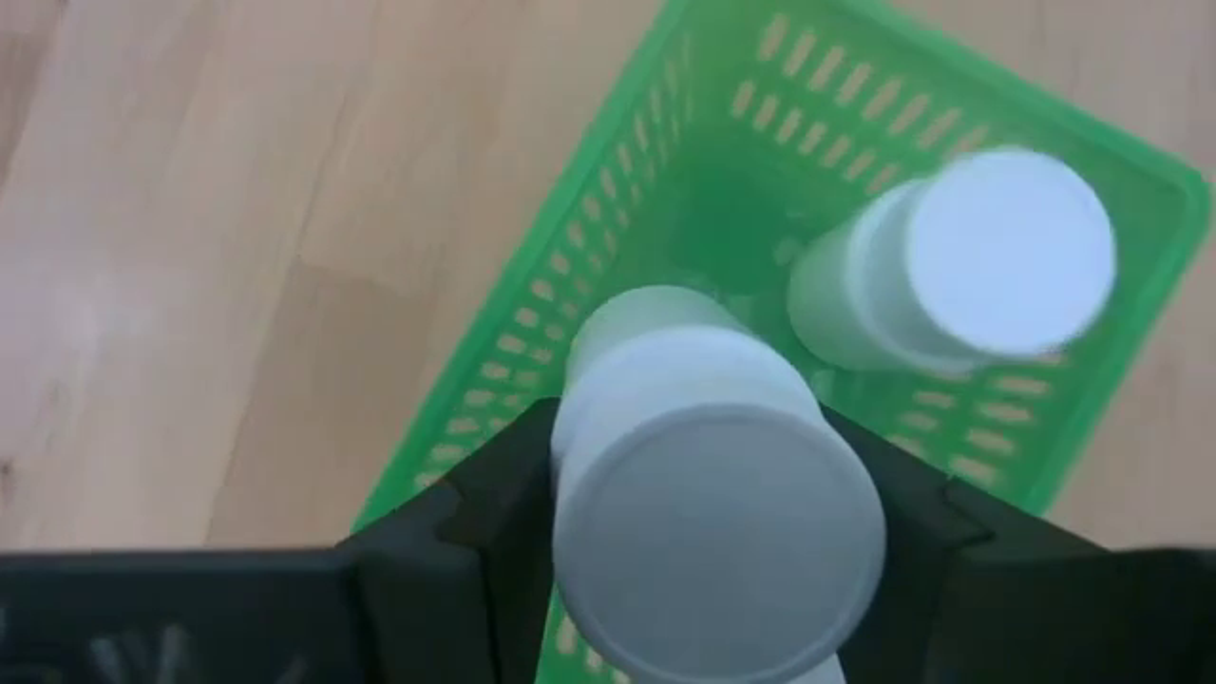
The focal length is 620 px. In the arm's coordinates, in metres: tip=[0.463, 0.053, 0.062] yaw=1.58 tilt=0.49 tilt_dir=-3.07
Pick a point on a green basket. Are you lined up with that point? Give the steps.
Green basket: pixel (791, 103)
Spot straight below the gripper: (666, 445)
Gap right in the picture ≈ 0.034 m
Gap up in the picture ≈ 0.084 m
Picture right, in the arm's axes = (cos(yaw), sin(yaw)) = (cos(1.58), sin(1.58)) = (-0.009, 1.000)
Picture up, in the arm's axes = (-sin(yaw), cos(yaw)) = (-1.000, -0.009)
Move = gap right × picture right + gap up × picture up = 0.034 × (-0.009, 1.000) + 0.084 × (-1.000, -0.009) = (-0.084, 0.033) m
New position = tip + move = (0.463, 0.053) + (-0.084, 0.033) = (0.379, 0.086) m
Length of the move = √((-0.084)² + 0.033²) = 0.090 m
Lined up (within 0.02 m)? 0.090 ≥ 0.02, so no
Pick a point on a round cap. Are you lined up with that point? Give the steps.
Round cap: pixel (719, 538)
Spot straight below the gripper: (666, 445)
Gap right in the picture ≈ 0.003 m
Gap up in the picture ≈ -0.009 m
Picture right, in the arm's axes = (cos(yaw), sin(yaw)) = (cos(1.58), sin(1.58)) = (-0.009, 1.000)
Picture up, in the arm's axes = (-sin(yaw), cos(yaw)) = (-1.000, -0.009)
Move = gap right × picture right + gap up × picture up = 0.003 × (-0.009, 1.000) + (-0.009) × (-1.000, -0.009) = (0.009, 0.003) m
New position = tip + move = (0.463, 0.053) + (0.009, 0.003) = (0.472, 0.056) m
Length of the move = √(0.009² + 0.003²) = 0.009 m
Lined up (within 0.02 m)? 0.009 < 0.02, so yes
